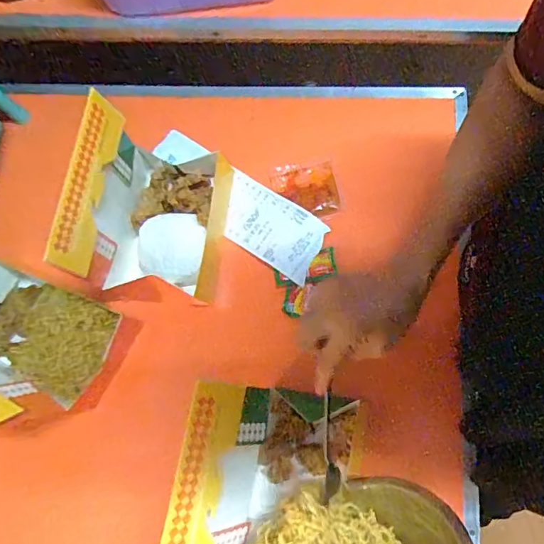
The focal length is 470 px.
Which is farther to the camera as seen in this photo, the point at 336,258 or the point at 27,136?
the point at 27,136

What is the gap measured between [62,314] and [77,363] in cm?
5.6

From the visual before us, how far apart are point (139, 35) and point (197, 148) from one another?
14.0 cm

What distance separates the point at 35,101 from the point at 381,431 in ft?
1.994

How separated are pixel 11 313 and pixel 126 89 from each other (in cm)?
31.5

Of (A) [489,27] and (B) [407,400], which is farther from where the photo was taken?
(A) [489,27]

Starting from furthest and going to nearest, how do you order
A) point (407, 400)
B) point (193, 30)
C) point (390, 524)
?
point (193, 30), point (407, 400), point (390, 524)

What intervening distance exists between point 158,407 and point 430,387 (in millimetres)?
327

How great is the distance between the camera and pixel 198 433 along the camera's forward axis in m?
0.404

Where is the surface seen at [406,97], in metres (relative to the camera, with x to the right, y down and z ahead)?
(0.184, -0.232, 0.604)

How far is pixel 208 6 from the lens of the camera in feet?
1.853

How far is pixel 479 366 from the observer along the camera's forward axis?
419mm

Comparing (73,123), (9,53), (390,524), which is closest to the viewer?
(390,524)

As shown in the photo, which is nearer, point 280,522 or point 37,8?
point 280,522

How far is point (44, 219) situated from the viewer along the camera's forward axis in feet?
2.335

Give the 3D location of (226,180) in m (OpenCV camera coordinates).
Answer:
(-0.050, -0.116, 0.618)

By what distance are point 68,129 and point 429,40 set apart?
501 millimetres

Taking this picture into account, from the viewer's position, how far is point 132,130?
702mm

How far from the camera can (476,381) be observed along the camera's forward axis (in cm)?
41.9

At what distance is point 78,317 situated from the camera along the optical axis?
567 mm

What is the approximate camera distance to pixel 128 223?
62.3cm

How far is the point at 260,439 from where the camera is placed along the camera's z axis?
0.462 meters

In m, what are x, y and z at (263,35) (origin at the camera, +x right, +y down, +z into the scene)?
(-0.003, -0.278, 0.563)
